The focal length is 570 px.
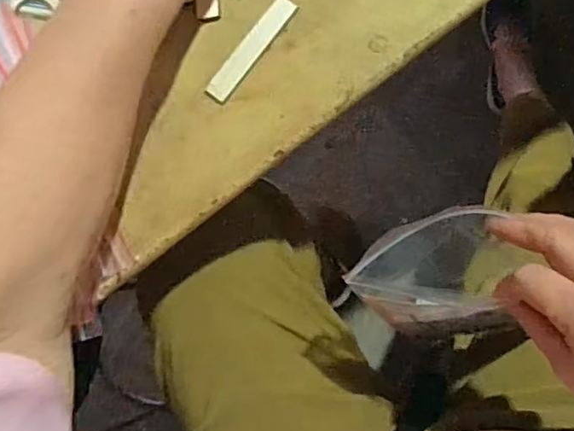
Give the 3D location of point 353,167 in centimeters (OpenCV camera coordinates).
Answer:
(13.6, -9.6, 112.1)

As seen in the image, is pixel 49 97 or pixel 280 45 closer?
pixel 49 97

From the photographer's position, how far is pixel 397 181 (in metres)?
1.109

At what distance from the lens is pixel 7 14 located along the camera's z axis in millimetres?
426

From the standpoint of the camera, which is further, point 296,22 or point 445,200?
point 445,200

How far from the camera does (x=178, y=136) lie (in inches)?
15.52

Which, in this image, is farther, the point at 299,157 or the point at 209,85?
the point at 299,157

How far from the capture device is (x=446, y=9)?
1.121 ft

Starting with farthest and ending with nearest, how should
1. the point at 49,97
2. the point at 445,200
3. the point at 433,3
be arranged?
the point at 445,200 → the point at 433,3 → the point at 49,97

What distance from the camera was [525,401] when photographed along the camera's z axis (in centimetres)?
45.8

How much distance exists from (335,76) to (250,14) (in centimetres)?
7.6

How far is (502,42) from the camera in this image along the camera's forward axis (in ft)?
3.162

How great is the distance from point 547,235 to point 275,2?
0.231m

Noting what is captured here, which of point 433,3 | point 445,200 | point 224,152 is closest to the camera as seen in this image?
point 433,3

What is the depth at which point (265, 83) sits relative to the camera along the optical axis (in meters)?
0.377

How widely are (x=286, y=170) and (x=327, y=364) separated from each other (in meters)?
0.675

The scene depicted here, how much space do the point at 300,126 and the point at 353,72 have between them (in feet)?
0.158

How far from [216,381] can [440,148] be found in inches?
29.60

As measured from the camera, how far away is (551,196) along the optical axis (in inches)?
24.51

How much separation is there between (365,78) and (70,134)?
0.548ft

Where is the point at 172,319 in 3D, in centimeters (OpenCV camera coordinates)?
(-8.0, 7.7, 46.0)

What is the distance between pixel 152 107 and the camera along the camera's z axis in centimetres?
40.2

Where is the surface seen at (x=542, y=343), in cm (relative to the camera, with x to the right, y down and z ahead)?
(14.6, 7.4, 30.6)
